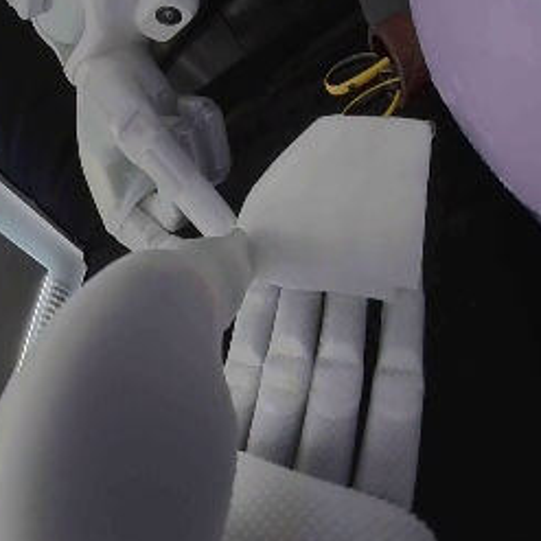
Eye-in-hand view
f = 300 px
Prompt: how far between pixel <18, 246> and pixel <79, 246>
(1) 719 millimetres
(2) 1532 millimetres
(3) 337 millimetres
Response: 3

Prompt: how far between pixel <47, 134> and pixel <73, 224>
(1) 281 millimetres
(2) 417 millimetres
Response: 2

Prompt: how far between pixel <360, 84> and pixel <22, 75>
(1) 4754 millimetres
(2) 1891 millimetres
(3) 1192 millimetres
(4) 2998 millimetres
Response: 3

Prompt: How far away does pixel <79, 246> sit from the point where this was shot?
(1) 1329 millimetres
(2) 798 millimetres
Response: 1

